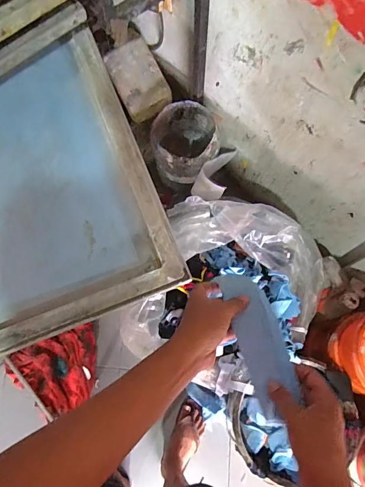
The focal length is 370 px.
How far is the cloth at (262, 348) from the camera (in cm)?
46.4
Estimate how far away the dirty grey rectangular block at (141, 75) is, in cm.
133.2
